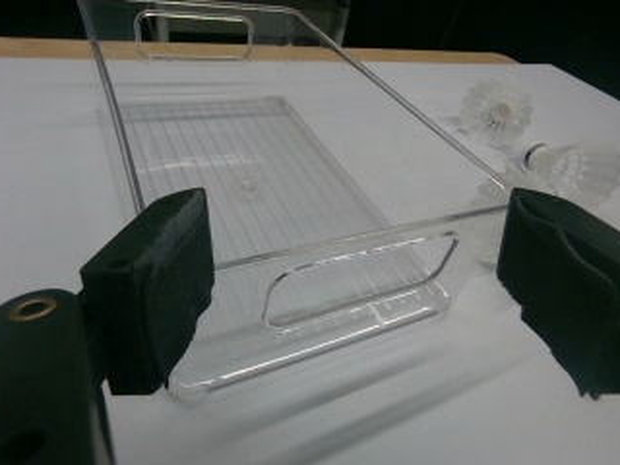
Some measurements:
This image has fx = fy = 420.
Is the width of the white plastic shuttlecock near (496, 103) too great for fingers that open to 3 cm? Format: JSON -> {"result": true}
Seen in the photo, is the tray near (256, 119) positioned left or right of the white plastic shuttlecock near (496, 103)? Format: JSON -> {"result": "left"}
